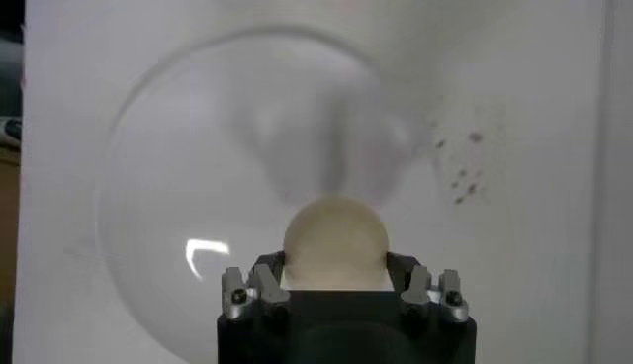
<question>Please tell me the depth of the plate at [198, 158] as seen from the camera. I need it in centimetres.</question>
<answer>Approximately 30.6 centimetres</answer>
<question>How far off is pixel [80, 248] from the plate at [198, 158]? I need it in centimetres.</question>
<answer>Approximately 13.9 centimetres</answer>
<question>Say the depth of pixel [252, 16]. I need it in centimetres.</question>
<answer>Approximately 31.5 centimetres</answer>
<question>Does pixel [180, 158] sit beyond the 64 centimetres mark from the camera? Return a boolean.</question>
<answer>False</answer>
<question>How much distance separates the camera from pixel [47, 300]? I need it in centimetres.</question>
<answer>Approximately 30.0 centimetres</answer>
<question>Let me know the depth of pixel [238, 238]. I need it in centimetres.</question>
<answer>Approximately 31.7 centimetres</answer>
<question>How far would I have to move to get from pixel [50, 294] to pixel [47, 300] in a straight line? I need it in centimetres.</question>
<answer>Approximately 0.6 centimetres</answer>
